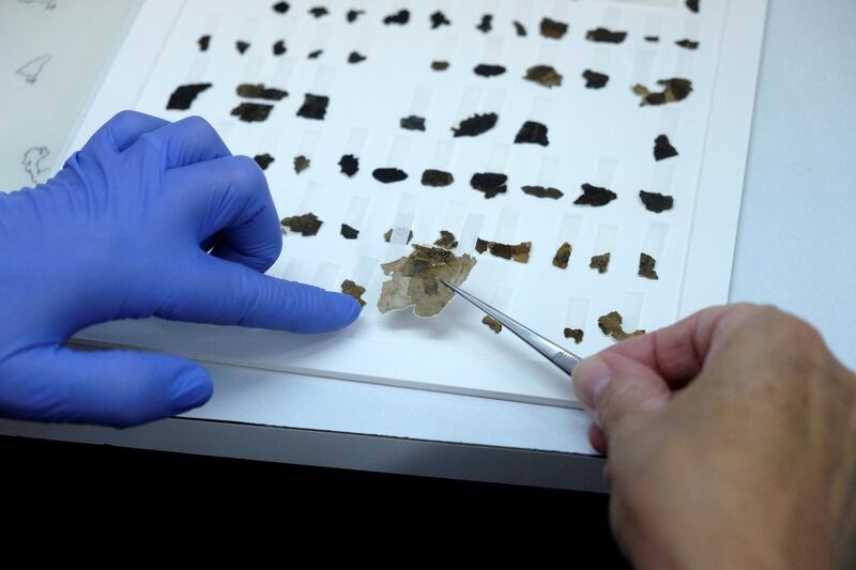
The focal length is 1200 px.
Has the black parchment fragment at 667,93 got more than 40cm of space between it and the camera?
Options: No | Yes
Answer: Yes
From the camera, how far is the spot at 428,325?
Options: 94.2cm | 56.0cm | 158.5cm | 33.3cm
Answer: 56.0cm
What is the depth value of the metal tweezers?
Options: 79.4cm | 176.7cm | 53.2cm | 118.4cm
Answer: 53.2cm
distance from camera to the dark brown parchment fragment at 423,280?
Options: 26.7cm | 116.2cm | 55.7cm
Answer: 55.7cm
